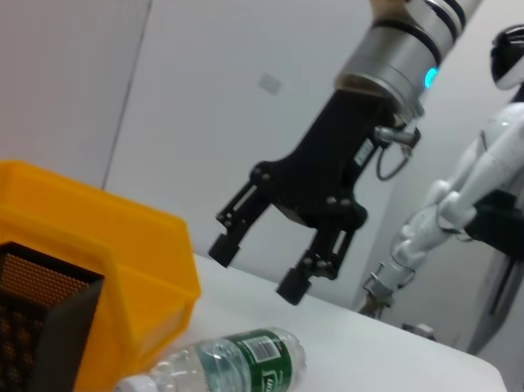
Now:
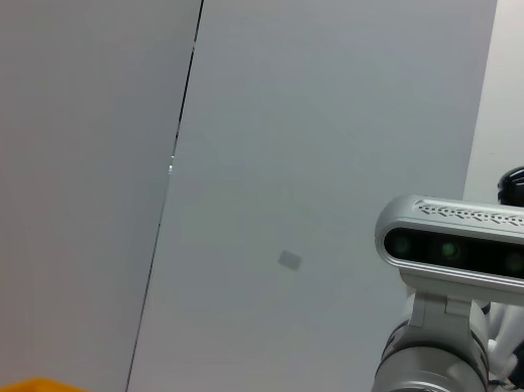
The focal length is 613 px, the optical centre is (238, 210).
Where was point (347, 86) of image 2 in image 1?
out of view
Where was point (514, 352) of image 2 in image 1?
[474, 205]
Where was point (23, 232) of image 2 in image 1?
[0, 15]
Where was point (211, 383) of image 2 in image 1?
[182, 194]
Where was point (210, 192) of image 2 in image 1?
[195, 4]
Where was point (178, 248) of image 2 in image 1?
[158, 60]
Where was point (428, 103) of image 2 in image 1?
out of view
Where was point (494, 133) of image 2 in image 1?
out of view
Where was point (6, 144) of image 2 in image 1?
out of view
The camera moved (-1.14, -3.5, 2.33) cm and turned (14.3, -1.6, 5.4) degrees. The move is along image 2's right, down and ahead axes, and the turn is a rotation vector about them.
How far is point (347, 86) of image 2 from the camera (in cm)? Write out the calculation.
Same point in image 1: out of view, so can't triangulate
Depth ≈ 82.4 cm
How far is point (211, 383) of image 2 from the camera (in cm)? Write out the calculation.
Same point in image 1: (182, 194)
Lens distortion: small
Corrected for the turn = (182, 194) rotated by (-14.3, 1.6, -5.4) degrees = (204, 354)
Disparity in y = 354 − 383 = -29 px
Pixels from centre = 354 − 210 = 144 px
Depth = (focal length × move down − pixels from centre × move ahead) / disparity = (613 × (-3.5) − 144 × 2.33) / (-29) = (-2145.5 − 335.52) / (-29) = -2481.02 / (-29) = 85.6 cm
